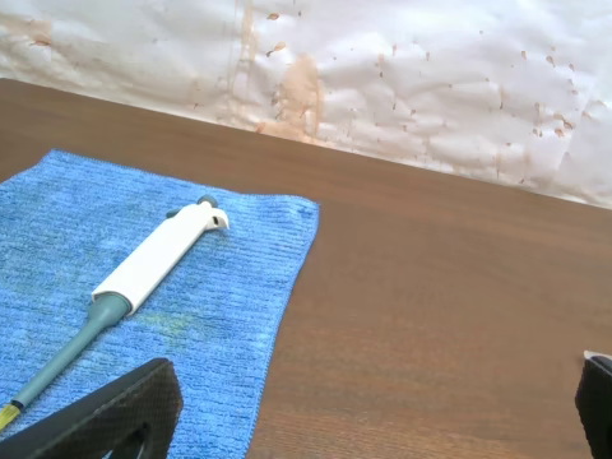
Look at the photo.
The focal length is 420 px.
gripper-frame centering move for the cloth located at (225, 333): left 11.5 cm, then down 12.6 cm
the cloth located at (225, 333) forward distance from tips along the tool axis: 15.7 cm
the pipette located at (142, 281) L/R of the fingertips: left
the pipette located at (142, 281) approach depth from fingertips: 17.5 cm
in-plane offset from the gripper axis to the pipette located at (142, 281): left 18.1 cm, then down 9.6 cm
